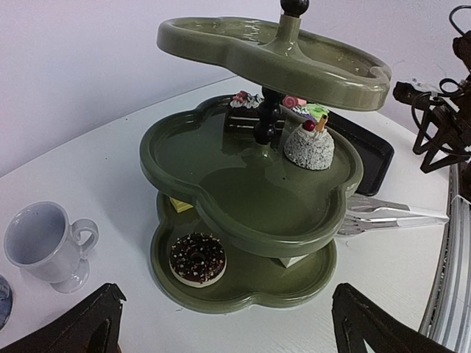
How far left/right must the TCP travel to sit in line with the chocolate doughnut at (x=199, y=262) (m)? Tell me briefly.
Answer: Just about 0.034 m left.
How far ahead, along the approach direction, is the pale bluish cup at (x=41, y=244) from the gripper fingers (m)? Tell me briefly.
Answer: 0.120 m ahead.
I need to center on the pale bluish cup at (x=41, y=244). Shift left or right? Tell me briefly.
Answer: Left.
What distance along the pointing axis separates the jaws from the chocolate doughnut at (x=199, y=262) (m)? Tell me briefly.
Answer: About 0.143 m.
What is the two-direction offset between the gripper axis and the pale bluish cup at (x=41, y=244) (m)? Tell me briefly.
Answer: You'd move 0.233 m left and 0.098 m down.
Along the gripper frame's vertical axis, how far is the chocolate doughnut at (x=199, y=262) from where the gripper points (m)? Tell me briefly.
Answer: The gripper should go 0.124 m down.
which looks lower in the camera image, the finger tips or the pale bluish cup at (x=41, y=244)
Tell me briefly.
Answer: In the camera image, the finger tips appear lower than the pale bluish cup at (x=41, y=244).
